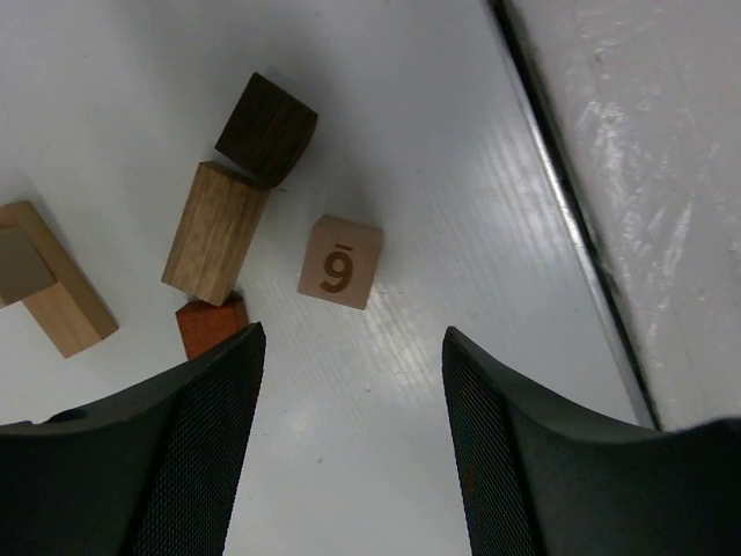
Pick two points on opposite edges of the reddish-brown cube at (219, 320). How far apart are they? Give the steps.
True size ~ 3.3 cm
Opposite edges: (180, 334), (246, 312)
Apparent size = sqrt((246 - 180)**2 + (334 - 312)**2) = 70 px
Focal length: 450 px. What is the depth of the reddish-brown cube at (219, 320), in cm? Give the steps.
Distance = focal length * true size / apparent size = 450 * 3.3 / 70 = 21.2 cm
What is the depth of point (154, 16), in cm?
18.5
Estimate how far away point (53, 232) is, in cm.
21.8
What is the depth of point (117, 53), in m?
0.191
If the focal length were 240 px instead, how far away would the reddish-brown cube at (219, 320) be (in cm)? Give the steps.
Distance = focal length * true size / apparent size = 240 * 3.3 / 70 = 11.3 cm
